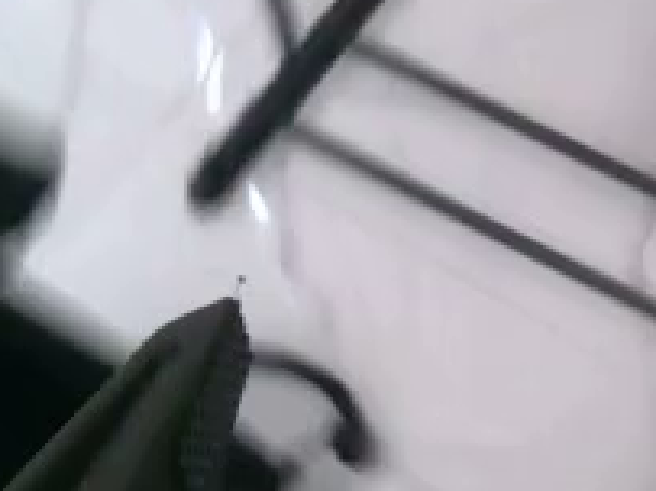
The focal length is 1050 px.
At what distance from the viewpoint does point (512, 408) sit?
3.549 feet

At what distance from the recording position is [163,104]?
1.304 m

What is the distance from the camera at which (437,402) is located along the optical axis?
3.592 ft

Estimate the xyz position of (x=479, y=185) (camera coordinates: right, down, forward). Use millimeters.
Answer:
(177, -70, 1212)

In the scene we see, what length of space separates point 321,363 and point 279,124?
0.300 m

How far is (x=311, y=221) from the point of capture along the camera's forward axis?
3.973ft

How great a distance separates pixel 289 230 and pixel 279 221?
16mm

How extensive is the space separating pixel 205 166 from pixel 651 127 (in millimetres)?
517

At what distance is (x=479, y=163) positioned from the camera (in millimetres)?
1226

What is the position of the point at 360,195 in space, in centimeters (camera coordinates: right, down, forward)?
(4.1, -5.7, 122.0)

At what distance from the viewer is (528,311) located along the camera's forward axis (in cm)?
112.9

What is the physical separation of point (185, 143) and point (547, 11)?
470 mm

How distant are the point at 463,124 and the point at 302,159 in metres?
0.193

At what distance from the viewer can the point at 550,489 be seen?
1.036 meters

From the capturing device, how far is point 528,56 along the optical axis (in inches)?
50.70

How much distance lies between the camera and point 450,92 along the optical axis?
1275 millimetres

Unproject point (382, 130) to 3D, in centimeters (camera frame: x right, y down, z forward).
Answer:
(6.9, -13.5, 126.0)

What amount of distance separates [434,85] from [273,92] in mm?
190
